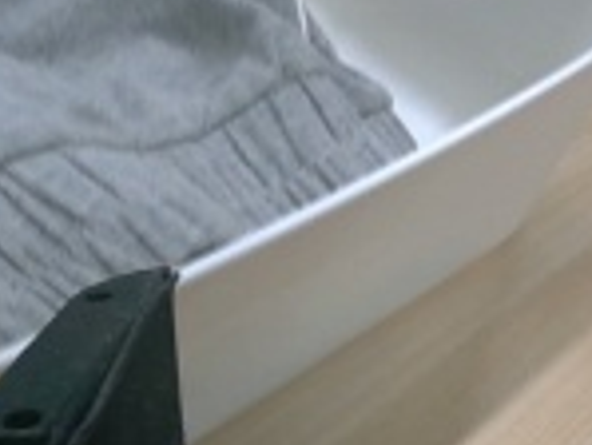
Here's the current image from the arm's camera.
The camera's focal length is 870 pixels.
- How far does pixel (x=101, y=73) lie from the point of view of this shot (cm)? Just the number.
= 25.1
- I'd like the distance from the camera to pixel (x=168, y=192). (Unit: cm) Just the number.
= 19.5
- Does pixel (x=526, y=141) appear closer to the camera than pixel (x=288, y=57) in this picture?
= Yep
